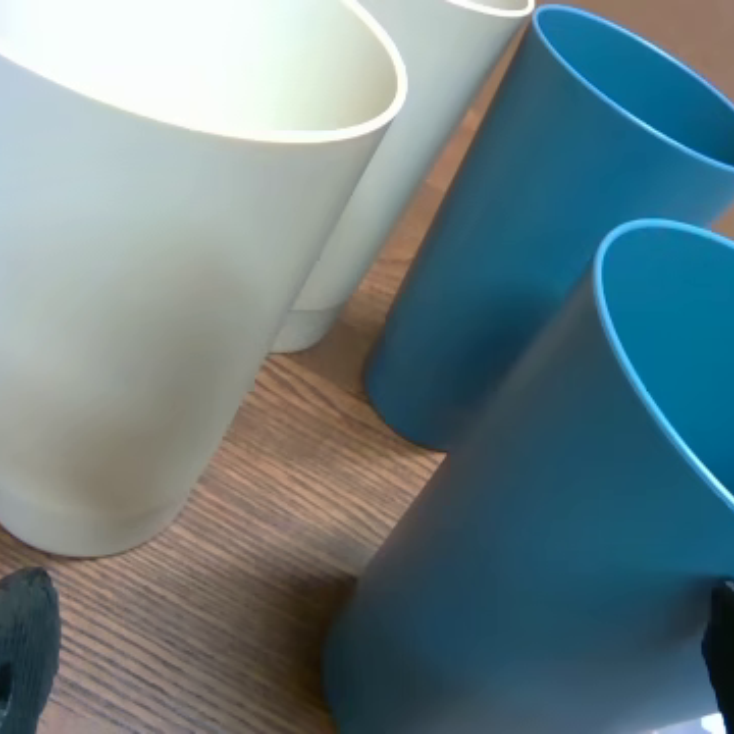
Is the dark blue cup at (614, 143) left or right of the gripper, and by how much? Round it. right by 7cm
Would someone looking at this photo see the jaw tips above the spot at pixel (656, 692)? yes
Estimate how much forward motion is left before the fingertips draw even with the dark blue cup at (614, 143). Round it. 13cm
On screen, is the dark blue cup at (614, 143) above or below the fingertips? above
